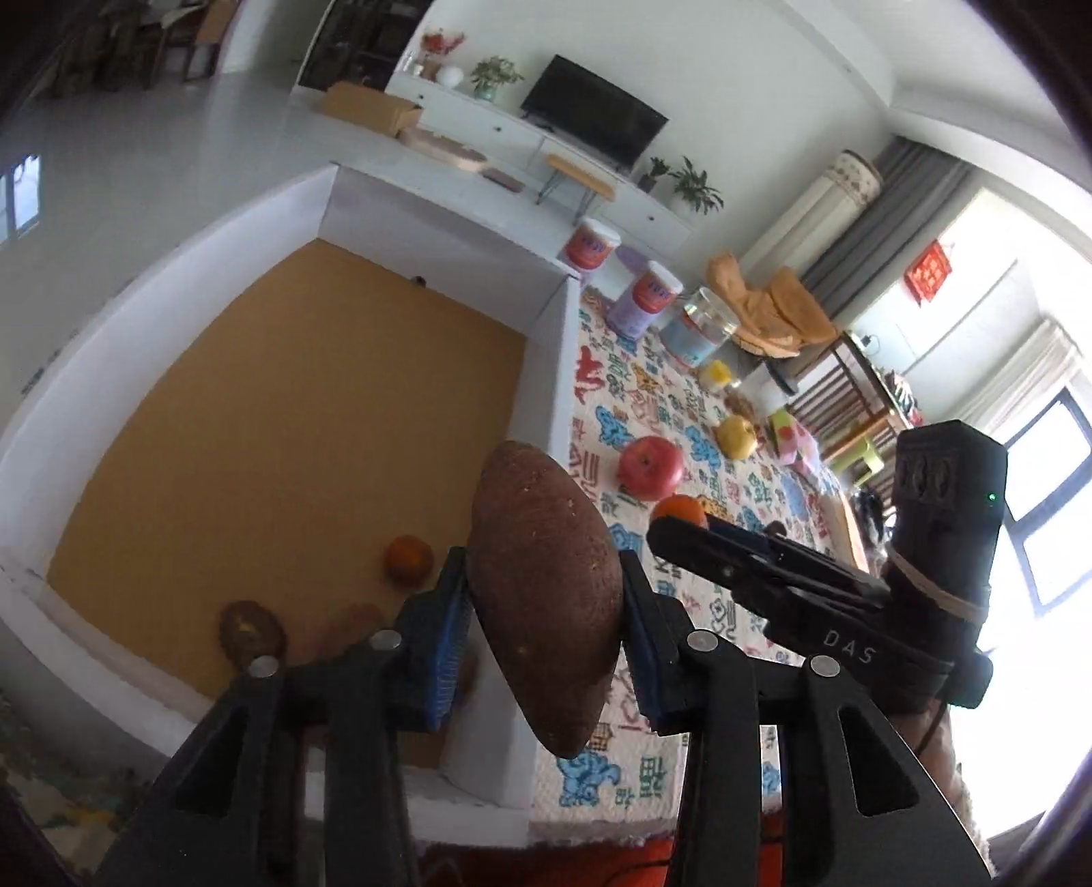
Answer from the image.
### If someone denied that the large red apple located at (650,466) is farther from the camera than the small orange located at (407,559), would they be wrong or right?
Wrong

### Which would a tape measure from the camera show a smaller reading for, the large red apple located at (650,466) or the small orange located at (407,559)?
The small orange

### If a robot that mixes up left and right were told to grab the one on the left in this view, which of the small orange located at (407,559) or the large red apple located at (650,466) would it grab?
The large red apple

### Does nudging the large red apple located at (650,466) on its right side, as the camera sees it, move it farther or closer, relative to the small orange located at (407,559)?
Closer

